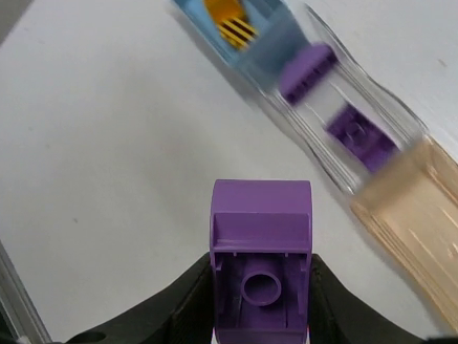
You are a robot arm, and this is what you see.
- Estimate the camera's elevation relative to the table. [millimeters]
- The camera is at 381 mm.
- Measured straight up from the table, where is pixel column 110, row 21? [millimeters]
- Its height is 0 mm.
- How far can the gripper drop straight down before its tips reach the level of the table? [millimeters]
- The tips are 243 mm up.
